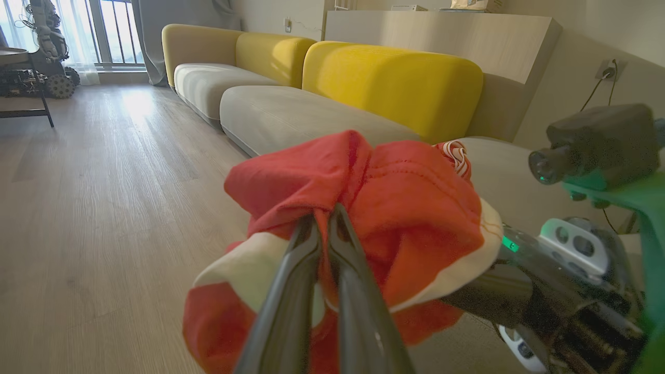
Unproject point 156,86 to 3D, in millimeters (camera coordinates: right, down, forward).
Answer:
(-2025, -1081, 2917)

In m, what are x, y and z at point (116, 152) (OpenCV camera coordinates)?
(-1.173, -0.145, 1.370)

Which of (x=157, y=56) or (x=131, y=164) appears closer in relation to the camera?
(x=131, y=164)

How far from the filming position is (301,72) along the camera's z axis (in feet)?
6.295

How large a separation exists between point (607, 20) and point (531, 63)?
14.36 inches

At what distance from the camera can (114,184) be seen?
3.648ft

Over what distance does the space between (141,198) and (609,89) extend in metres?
2.072

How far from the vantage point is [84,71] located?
2.607 m

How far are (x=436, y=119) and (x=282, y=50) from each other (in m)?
1.374

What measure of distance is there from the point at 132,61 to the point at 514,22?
380.9 centimetres

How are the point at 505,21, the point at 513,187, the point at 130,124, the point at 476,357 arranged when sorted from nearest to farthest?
the point at 476,357, the point at 513,187, the point at 505,21, the point at 130,124

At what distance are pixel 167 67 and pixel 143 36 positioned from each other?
27.13 inches

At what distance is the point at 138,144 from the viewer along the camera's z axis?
149.5 centimetres

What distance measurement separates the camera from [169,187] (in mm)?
1138

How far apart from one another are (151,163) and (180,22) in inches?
97.44

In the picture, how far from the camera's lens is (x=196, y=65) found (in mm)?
2286

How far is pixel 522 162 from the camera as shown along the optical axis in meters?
0.853

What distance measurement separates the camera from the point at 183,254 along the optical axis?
0.812 metres

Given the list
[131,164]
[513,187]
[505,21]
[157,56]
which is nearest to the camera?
[513,187]

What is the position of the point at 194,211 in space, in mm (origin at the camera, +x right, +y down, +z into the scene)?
(-541, 128, 1008)

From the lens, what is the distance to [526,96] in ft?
4.004

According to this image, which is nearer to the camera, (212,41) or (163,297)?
(163,297)

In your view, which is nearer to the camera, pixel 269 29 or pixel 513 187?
pixel 513 187
